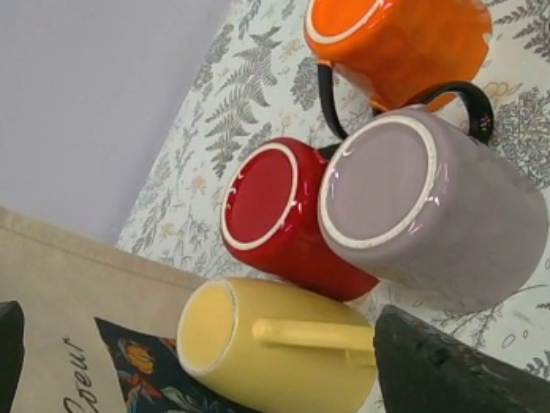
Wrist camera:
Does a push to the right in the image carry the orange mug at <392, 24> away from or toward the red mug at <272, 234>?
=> away from
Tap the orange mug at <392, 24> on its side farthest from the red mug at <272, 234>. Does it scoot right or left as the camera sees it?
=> left
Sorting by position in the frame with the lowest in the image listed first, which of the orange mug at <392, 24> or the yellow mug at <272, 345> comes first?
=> the yellow mug
